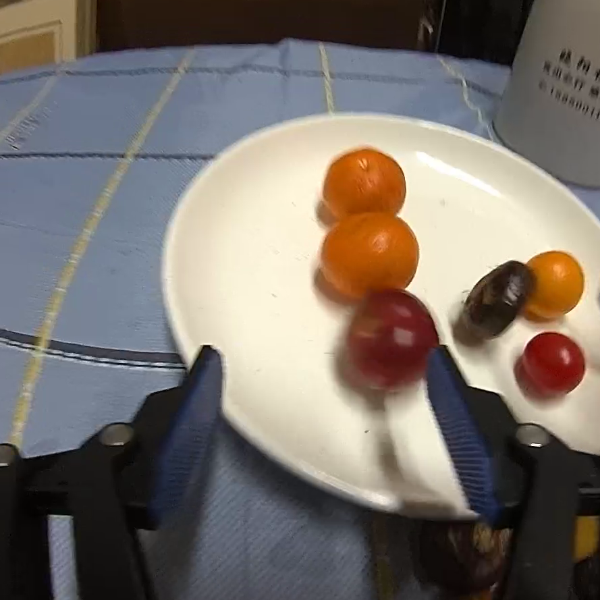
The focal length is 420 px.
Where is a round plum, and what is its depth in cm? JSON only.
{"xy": [391, 337], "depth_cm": 14.6}
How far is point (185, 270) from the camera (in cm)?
17.3
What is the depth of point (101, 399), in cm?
15.7
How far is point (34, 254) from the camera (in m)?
0.207
